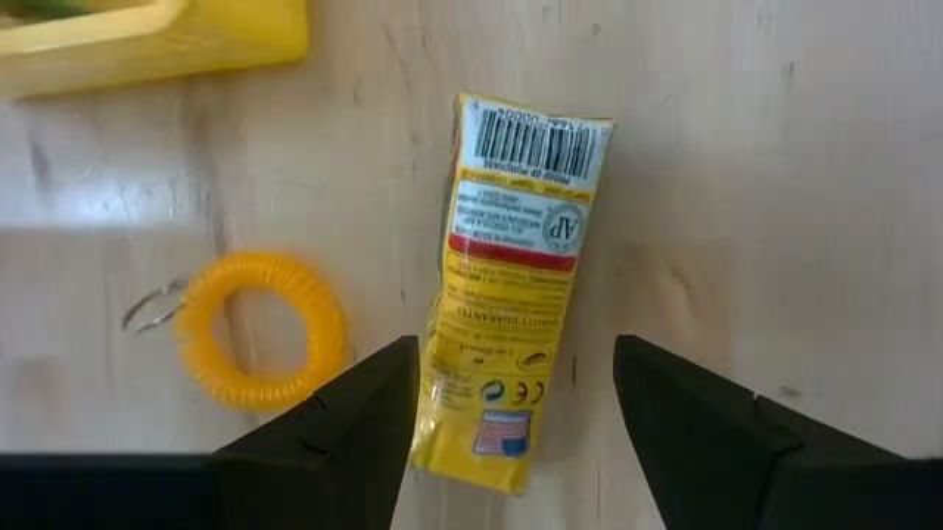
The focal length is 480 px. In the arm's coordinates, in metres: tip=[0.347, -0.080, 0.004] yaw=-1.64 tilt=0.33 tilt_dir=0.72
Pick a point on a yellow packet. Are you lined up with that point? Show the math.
Yellow packet: at (528, 153)
Where the gripper would land: (519, 353)
Error right in the image ≈ 0.002 m
Error up in the image ≈ 0.043 m
Image right, in the arm's axes = (cos(yaw), sin(yaw)) = (cos(-1.64), sin(-1.64)) = (-0.069, -0.998)
Image up, in the arm's axes = (-sin(yaw), cos(yaw)) = (0.998, -0.069)
Move = error right * image right + error up * image up = 0.002 * (-0.069, -0.998) + 0.043 * (0.998, -0.069) = (0.043, -0.005) m
Target = tip + move = (0.347, -0.080) + (0.043, -0.005) = (0.390, -0.085) m
Length of the move = sqrt(0.043^2 + (-0.005)^2) = 0.043 m
Lined up (within 0.02 m)? 0.043 >= 0.02, so no
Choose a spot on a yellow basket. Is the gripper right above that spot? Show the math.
Yellow basket: at (155, 39)
Where the gripper would land: (519, 353)
Error right in the image ≈ -0.084 m
Error up in the image ≈ 0.072 m
Image right, in the arm's axes = (cos(yaw), sin(yaw)) = (cos(-1.64), sin(-1.64)) = (-0.069, -0.998)
Image up, in the arm's axes = (-sin(yaw), cos(yaw)) = (0.998, -0.069)
Move = error right * image right + error up * image up = -0.084 * (-0.069, -0.998) + 0.072 * (0.998, -0.069) = (0.078, 0.079) m
Target = tip + move = (0.347, -0.080) + (0.078, 0.079) = (0.425, -0.001) m
Length of the move = sqrt(0.078^2 + 0.079^2) = 0.111 m
Lined up (within 0.02 m)? 0.111 >= 0.02, so no
